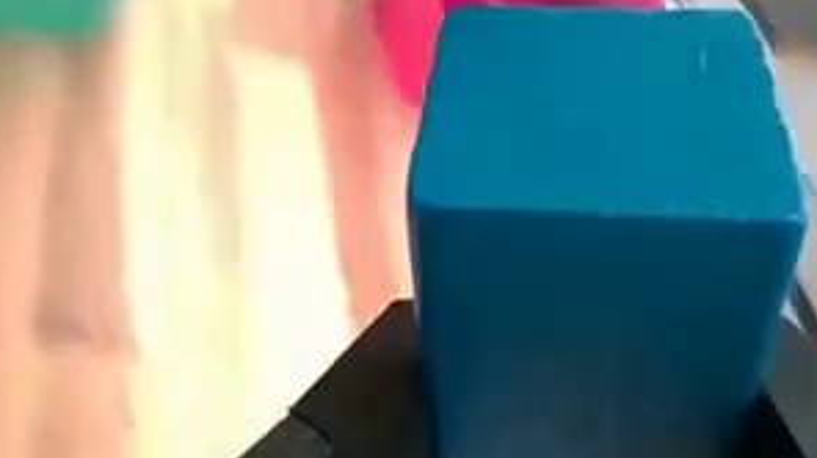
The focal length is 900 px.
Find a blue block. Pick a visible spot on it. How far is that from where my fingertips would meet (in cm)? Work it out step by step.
Where the fingertips would meet: pixel (521, 342), depth ≈ 10.9 cm
Blue block: pixel (603, 166), depth ≈ 7.1 cm
Forward = object depth − fingertip depth = 7.1 − 10.9 = -3.8 cm
Right of the fingertips ≈ 0.3 cm
Down from the fingertips ≈ -2.0 cm
Total distance = √(forward² + right² + down²) = √((-3.8)² + 0.3² + (-2.0)²) = 4.3 cm
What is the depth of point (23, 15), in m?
0.41
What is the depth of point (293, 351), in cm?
37.9
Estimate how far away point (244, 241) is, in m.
0.40
